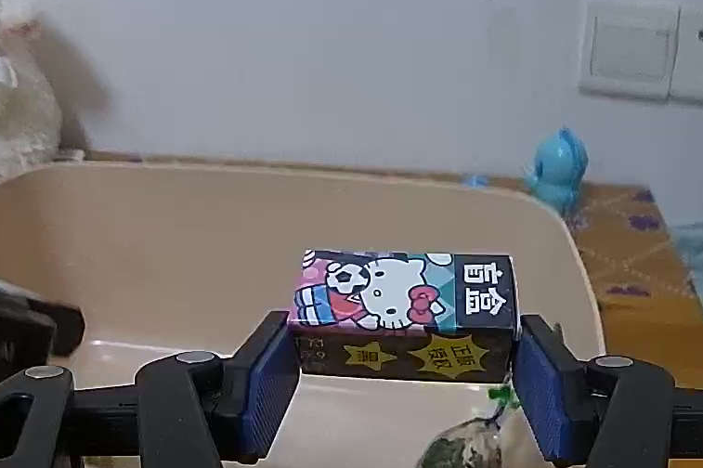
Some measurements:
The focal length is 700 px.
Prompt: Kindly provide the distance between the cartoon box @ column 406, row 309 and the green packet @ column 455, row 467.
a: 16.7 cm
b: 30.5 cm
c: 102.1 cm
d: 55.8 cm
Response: a

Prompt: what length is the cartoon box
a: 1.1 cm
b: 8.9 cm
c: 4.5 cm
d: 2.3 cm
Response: c

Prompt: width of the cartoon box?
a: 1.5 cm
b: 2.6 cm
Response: b

